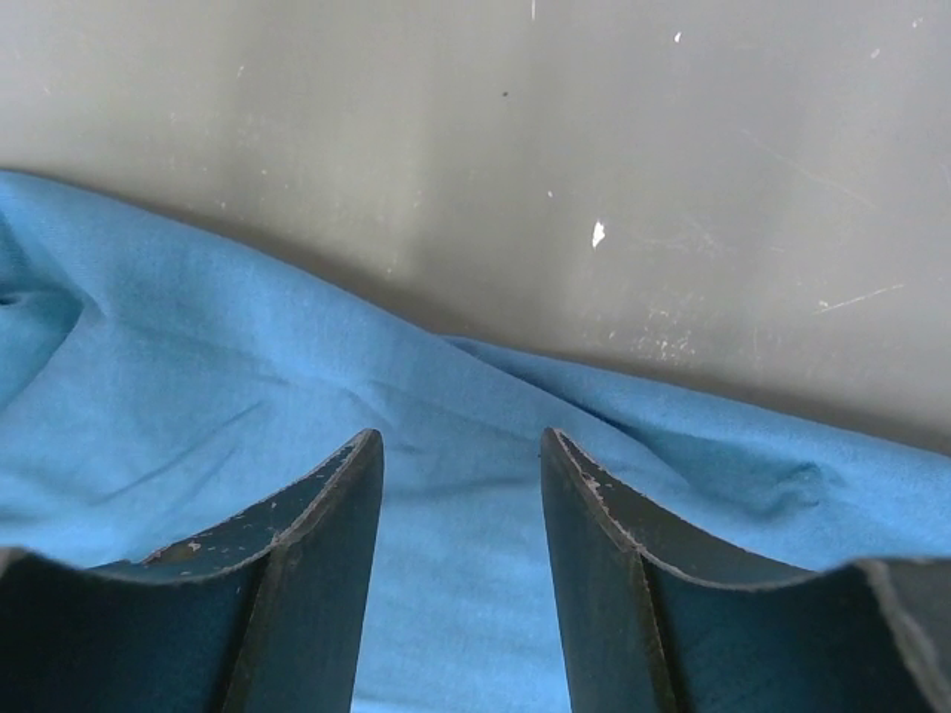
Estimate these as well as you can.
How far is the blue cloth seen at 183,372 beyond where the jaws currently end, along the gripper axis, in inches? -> 1.0
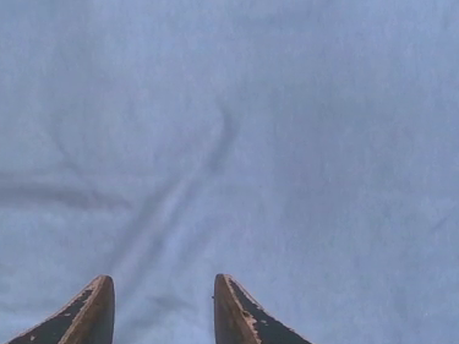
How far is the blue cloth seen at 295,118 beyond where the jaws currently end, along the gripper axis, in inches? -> 4.8
